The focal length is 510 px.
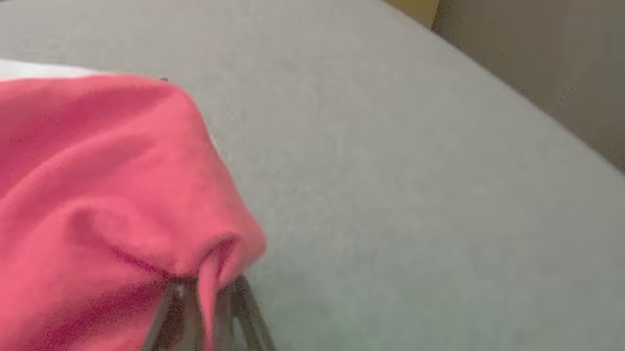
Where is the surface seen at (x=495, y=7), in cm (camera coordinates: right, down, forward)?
(19.4, -18.0, 63.3)

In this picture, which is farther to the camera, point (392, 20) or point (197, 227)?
point (392, 20)

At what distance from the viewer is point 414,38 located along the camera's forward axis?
0.364m

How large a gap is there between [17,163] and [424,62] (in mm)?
270

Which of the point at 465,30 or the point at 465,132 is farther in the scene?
the point at 465,30

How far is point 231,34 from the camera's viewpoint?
0.333 m

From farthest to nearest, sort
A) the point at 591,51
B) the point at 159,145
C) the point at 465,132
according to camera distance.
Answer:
the point at 591,51
the point at 465,132
the point at 159,145

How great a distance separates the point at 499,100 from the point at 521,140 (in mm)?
38

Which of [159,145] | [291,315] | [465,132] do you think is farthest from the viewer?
[465,132]

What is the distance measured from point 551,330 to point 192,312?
5.85 inches

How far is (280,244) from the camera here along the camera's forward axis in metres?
0.194

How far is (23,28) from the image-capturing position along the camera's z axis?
0.313 m

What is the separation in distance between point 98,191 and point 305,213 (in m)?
0.114

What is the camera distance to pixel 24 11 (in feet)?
1.103

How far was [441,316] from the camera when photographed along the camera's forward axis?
0.599 ft

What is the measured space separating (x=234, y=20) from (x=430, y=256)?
0.225 m

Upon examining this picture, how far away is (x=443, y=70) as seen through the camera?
1.085 feet

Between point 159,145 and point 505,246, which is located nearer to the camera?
point 159,145

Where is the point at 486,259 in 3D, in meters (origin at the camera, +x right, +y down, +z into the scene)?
(0.065, 0.033, 0.208)

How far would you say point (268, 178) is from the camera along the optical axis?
0.729ft

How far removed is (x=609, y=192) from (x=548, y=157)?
3.0cm

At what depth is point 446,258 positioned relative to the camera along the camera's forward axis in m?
0.205

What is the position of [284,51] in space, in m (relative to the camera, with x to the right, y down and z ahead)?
(-0.018, -0.074, 0.320)
